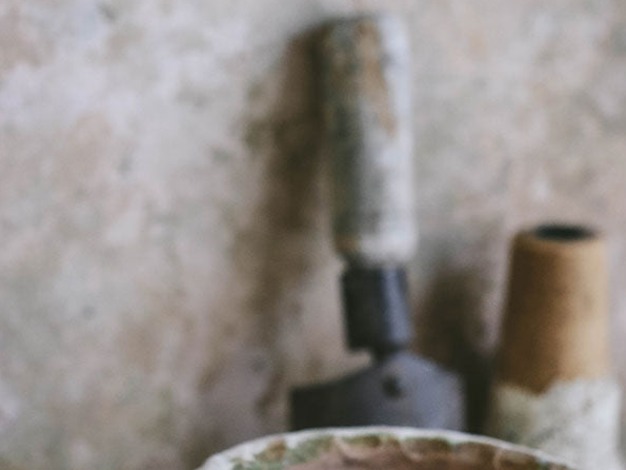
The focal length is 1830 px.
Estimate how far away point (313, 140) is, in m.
0.88
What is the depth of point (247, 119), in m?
0.86
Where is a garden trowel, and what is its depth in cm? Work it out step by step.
Pixel: (376, 236)
Opposite edges: (363, 18), (385, 423)
Apparent size = √((385 - 363)² + (423 - 18)²) = 406 px
Real size ≈ 19.0 cm
Depth = focal length × real size / apparent size = 1830 × 19.0 / 406 = 85.6 cm
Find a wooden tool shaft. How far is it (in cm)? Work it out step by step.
Pixel: (369, 138)
Opposite edges: (363, 16), (376, 262)
Apparent size = √((376 - 363)² + (262 - 16)²) = 246 px
Real size ≈ 11.4 cm
Depth = focal length × real size / apparent size = 1830 × 11.4 / 246 = 84.8 cm
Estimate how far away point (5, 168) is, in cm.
82.1
